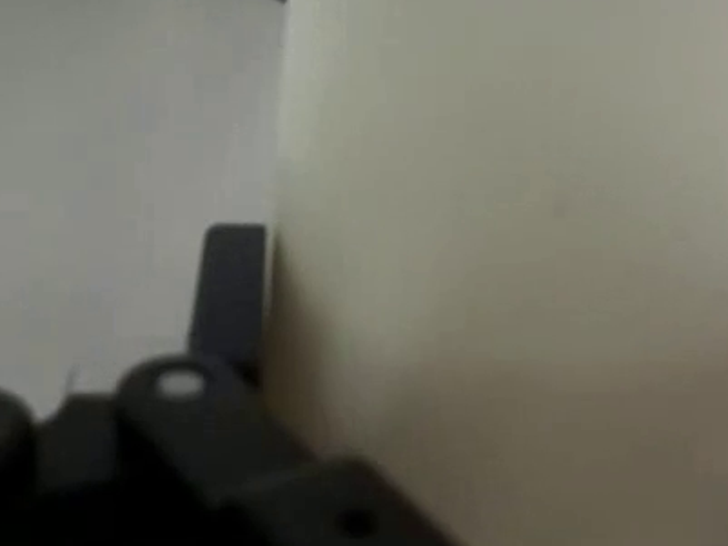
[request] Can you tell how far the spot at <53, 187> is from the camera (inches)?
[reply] 13.3
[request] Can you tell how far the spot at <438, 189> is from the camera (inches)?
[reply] 5.5
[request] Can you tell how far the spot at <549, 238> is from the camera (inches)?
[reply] 5.3
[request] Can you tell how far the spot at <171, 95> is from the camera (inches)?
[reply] 15.0
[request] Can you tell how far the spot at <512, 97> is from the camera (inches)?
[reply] 5.5
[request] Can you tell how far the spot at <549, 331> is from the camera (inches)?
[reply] 5.2
